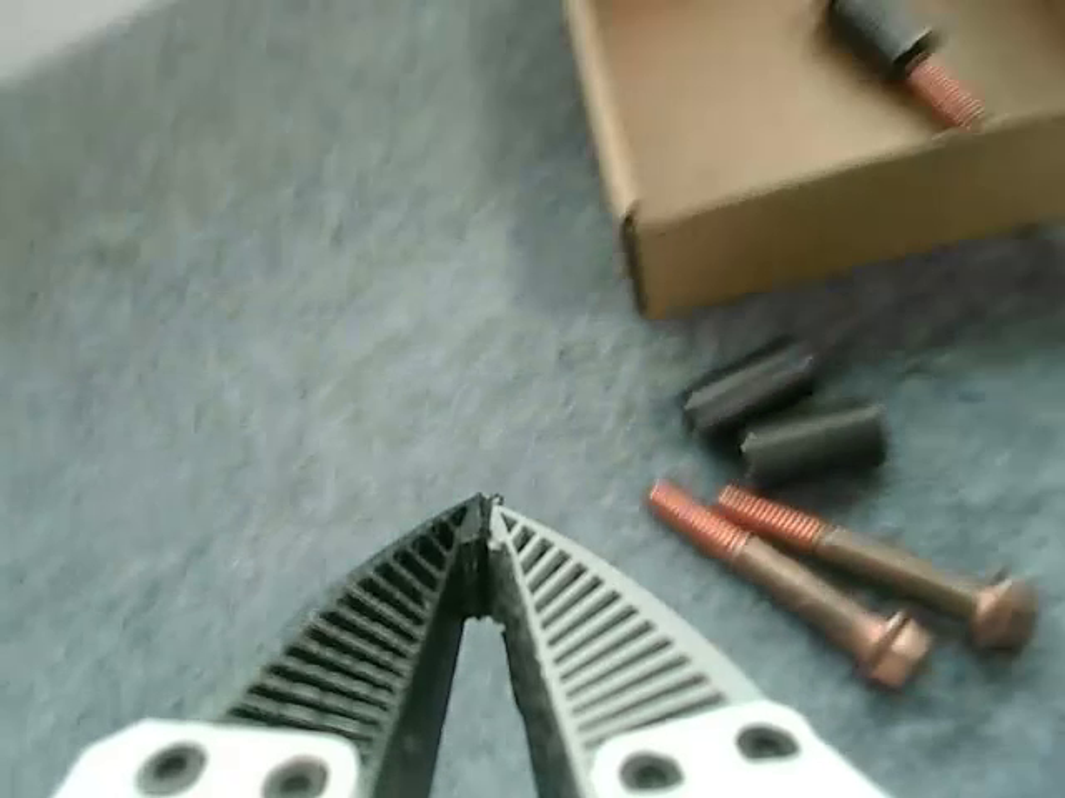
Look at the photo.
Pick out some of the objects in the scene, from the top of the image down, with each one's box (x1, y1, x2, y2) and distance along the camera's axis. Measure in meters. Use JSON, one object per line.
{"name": "cardboard box", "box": [567, 0, 1065, 318], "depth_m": 0.252}
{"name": "copper bolt", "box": [904, 55, 985, 130], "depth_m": 0.229}
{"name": "copper bolt", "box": [647, 480, 932, 687], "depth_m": 0.169}
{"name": "copper bolt", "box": [717, 485, 1038, 650], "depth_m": 0.165}

